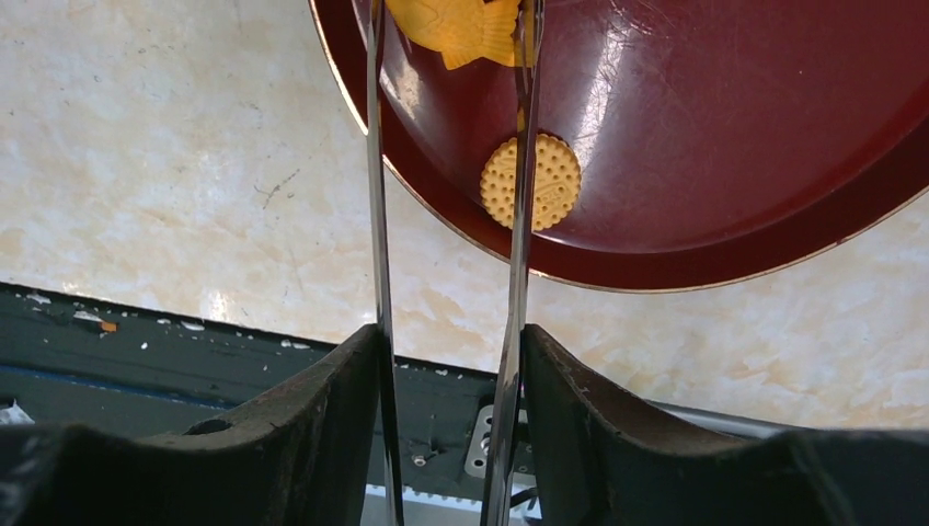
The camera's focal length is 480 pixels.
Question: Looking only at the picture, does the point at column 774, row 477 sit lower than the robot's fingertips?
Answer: Yes.

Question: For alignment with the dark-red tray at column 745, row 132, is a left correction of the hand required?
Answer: No

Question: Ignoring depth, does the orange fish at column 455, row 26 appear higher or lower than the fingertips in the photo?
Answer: In the photo, the orange fish at column 455, row 26 appears higher than the fingertips.

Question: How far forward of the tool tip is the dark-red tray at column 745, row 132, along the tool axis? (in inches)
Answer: 4.4 in in the pointing direction.

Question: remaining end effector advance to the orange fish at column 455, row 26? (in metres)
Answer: Approximately 0.113 m.

